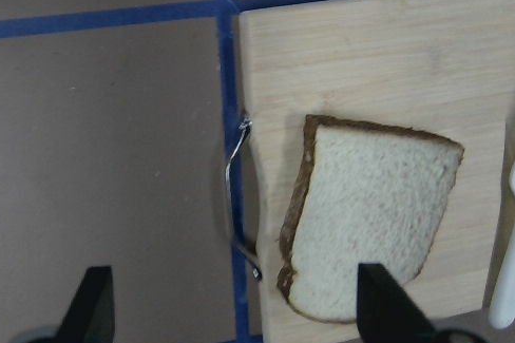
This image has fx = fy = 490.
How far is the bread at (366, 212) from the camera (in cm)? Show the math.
Physical span ≈ 13.4 cm
Opposite edges: (343, 321), (386, 126)
Apparent span = √((386 - 343)² + (321 - 126)²) = 200 px
Depth = focal length × physical span / apparent span = 490 × 13.4 / 200 = 32.8 cm
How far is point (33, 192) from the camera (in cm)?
29.9
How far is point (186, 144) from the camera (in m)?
0.31
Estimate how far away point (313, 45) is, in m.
0.29
